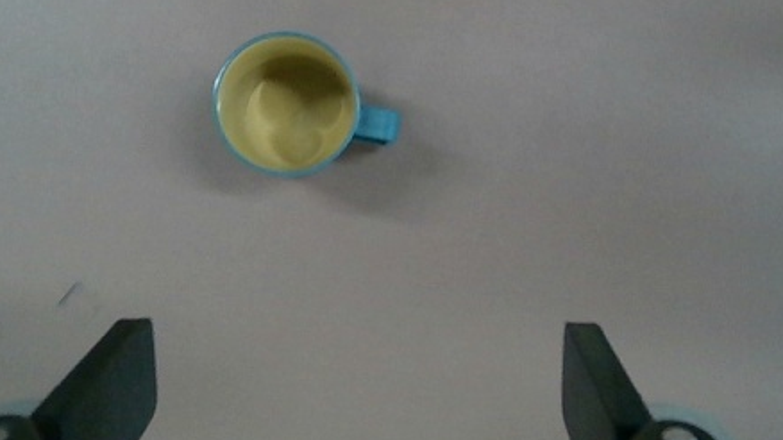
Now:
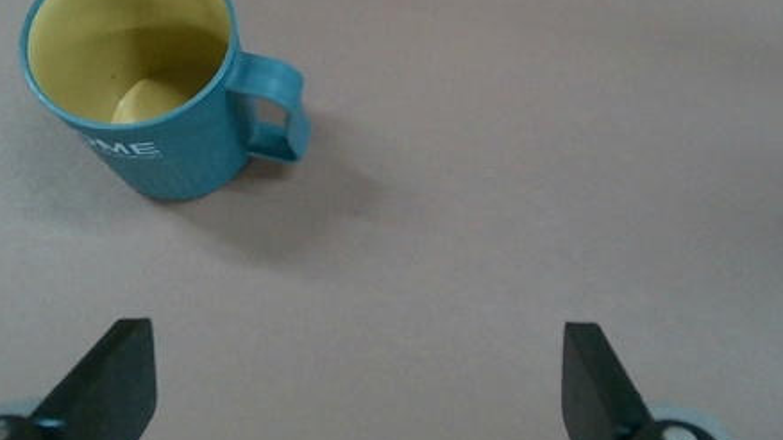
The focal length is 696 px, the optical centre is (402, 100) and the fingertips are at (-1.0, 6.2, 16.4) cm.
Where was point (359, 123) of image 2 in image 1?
[431, 107]
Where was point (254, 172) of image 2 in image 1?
[355, 149]
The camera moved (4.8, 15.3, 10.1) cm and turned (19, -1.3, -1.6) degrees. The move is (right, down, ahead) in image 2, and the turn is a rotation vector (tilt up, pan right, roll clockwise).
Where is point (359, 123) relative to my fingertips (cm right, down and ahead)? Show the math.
In image 1: (431, 107)
Lens distortion: small
Corrected for the turn = (431, 107) rotated by (-19, 1.3, 1.6) degrees = (446, 349)
Disparity in y = 349 - 123 = 226 px
Pixels from centre = 349 - 100 = 249 px
Depth = (focal length · move down - pixels from centre · move ahead) / disparity = (696 · 15.3 - 249 · 10.1) / 226 = (10648.8 - 2514.9) / 226 = 8133.9 / 226 = 36.0 cm
Right of the camera = (x - centre x) · depth / focal length = (359 - 402) · 36.0 / 696 = -2.2 cm
Down from the camera = (y - centre y) · depth / focal length = (123 - 100) · 36.0 / 696 = 1.2 cm
From the fingertips = (right, down, depth) - fingertips = (-2.2, 1.2, 36.0) - (-1.0, 6.2, 16.4) = (-1.2, -5.0, 19.6) cm
Would the fingertips close on that exact spot? no
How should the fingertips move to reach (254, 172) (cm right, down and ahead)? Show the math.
In image 1: (355, 149)
Lens distortion: small
Corrected for the turn = (355, 149) rotated by (-19, 1.3, 1.6) degrees = (363, 394)
Disparity in y = 394 - 172 = 222 px
Pixels from centre = 394 - 100 = 294 px
Depth = (focal length · move down - pixels from centre · move ahead) / disparity = (696 · 15.3 - 294 · 10.1) / 222 = (10648.8 - 2969.4) / 222 = 7679.4 / 222 = 34.6 cm
Right of the camera = (x - centre x) · depth / focal length = (254 - 402) · 34.6 / 696 = -7.4 cm
Down from the camera = (y - centre y) · depth / focal length = (172 - 100) · 34.6 / 696 = 3.6 cm
From the fingertips = (right, down, depth) - fingertips = (-7.4, 3.6, 34.6) - (-1.0, 6.2, 16.4) = (-6.4, -2.6, 18.2) cm
Would the fingertips close on that exact spot? no
